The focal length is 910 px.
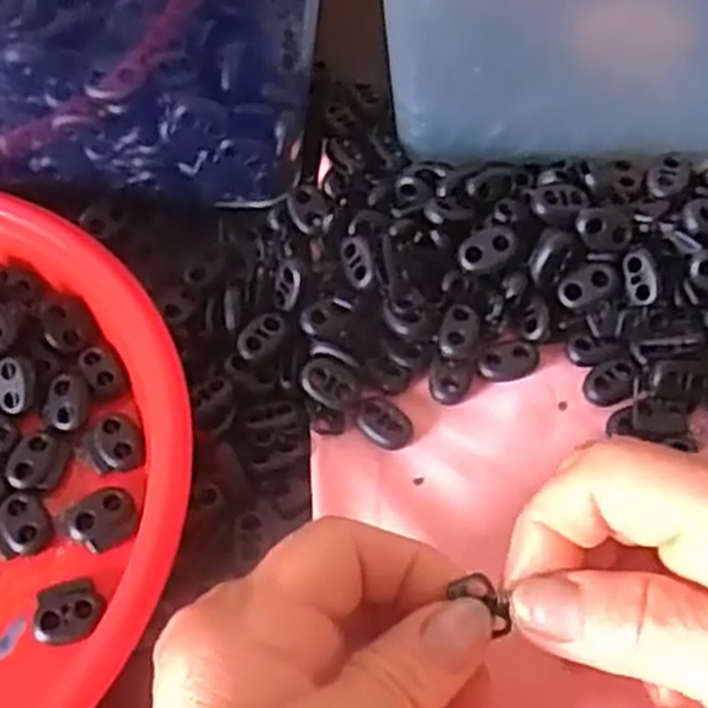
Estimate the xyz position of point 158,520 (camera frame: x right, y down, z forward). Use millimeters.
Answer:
(-59, 50, 270)

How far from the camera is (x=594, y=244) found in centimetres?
31.9

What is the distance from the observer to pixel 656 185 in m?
0.334

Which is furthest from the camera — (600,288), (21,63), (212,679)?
(600,288)

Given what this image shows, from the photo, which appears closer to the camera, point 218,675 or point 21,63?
point 218,675

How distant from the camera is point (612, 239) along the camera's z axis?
320mm

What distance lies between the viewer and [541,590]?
0.729 feet

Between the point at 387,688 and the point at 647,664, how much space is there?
0.058 m

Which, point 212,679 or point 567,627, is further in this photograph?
point 567,627

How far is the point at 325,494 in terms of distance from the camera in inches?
11.68

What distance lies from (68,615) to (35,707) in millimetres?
30

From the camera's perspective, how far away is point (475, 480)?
30.3cm

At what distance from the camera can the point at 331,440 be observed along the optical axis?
30.8cm

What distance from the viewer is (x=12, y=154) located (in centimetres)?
32.7

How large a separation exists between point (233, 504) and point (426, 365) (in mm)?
83

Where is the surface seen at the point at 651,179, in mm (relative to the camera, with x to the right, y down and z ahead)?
(108, -63, 335)

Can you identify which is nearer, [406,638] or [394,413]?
[406,638]

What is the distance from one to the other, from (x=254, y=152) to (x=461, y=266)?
0.280 feet

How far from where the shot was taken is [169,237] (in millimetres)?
348

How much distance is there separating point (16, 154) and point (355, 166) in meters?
0.124

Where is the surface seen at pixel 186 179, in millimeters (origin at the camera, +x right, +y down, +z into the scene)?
(-64, -67, 347)

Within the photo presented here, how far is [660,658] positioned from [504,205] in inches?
6.97

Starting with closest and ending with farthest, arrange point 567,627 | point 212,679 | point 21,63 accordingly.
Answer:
point 212,679, point 567,627, point 21,63
